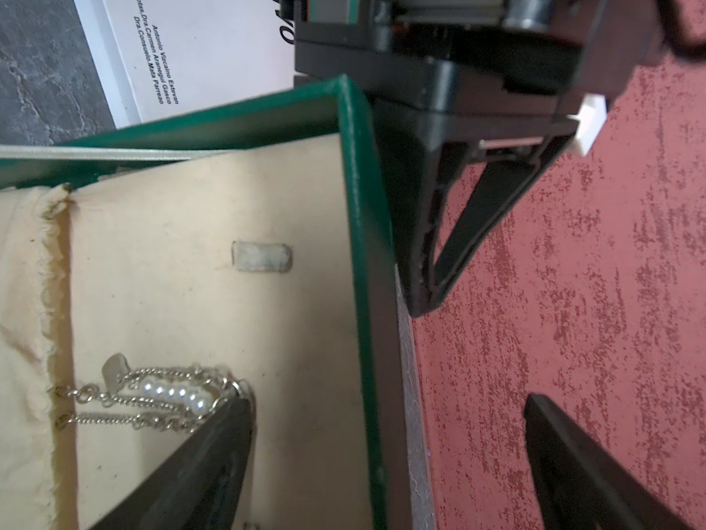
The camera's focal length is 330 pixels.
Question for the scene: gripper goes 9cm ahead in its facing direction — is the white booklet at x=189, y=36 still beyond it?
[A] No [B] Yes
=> B
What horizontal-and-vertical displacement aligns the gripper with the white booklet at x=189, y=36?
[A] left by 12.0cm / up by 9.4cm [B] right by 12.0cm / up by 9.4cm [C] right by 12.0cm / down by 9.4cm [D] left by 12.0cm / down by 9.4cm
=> A
